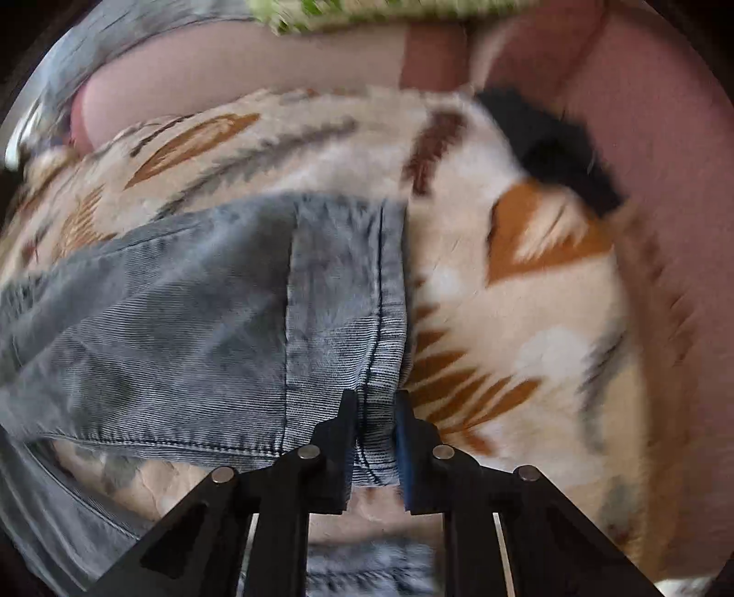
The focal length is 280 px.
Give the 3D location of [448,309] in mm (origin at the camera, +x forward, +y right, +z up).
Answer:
(152, 42, 7)

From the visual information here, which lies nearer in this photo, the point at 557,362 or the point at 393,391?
the point at 393,391

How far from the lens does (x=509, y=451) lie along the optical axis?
4.78 inches

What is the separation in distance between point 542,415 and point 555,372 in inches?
1.12

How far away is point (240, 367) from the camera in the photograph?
120mm

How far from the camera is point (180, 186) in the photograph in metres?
0.175

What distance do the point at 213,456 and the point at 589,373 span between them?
21.9cm

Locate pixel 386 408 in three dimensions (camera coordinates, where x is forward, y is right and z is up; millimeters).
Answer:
(117, 6, -37)

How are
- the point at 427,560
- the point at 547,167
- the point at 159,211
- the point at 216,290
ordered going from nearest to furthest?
1. the point at 427,560
2. the point at 216,290
3. the point at 159,211
4. the point at 547,167

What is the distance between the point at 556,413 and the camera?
0.131m

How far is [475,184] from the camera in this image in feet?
0.644

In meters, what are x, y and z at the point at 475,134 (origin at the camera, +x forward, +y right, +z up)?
(0.235, 0.109, 0.199)

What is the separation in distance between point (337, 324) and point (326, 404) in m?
0.037

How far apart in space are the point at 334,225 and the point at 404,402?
100mm

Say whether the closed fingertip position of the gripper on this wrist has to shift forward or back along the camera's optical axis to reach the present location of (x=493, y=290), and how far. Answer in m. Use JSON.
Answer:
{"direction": "forward", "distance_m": 0.030}

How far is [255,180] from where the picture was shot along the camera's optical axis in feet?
0.569

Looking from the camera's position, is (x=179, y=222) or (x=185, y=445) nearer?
(x=185, y=445)

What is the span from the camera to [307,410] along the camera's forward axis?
0.116m

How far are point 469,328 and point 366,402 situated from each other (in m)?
0.071

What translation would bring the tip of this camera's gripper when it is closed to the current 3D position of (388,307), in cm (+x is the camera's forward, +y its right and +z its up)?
(0.3, 0.6, 4.3)

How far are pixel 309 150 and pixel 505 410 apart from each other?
22.4cm

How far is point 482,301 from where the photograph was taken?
156 millimetres

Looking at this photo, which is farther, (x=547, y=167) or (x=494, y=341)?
(x=547, y=167)

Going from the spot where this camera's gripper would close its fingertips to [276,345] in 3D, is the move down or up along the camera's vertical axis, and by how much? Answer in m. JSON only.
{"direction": "up", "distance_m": 0.026}

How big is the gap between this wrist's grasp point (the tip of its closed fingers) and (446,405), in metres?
0.035

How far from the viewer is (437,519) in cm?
10.7

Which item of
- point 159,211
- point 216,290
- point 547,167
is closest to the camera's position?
point 216,290
